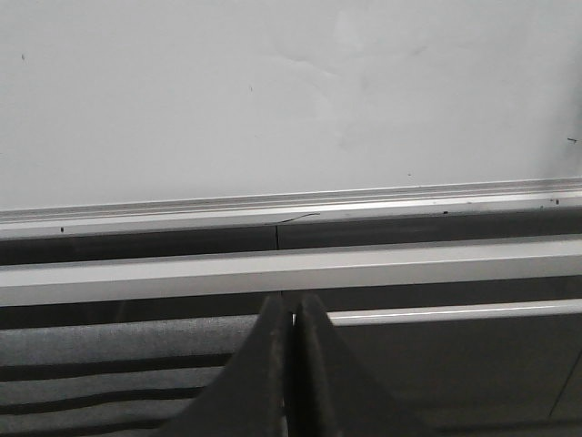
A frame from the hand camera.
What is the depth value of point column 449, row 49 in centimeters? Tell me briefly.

21.3 centimeters.

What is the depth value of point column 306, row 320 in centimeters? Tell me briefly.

9.7 centimeters.

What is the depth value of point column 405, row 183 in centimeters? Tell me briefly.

25.5 centimeters.

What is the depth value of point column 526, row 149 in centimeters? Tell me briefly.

24.5 centimeters.

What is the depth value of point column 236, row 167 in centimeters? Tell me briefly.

24.6 centimeters.

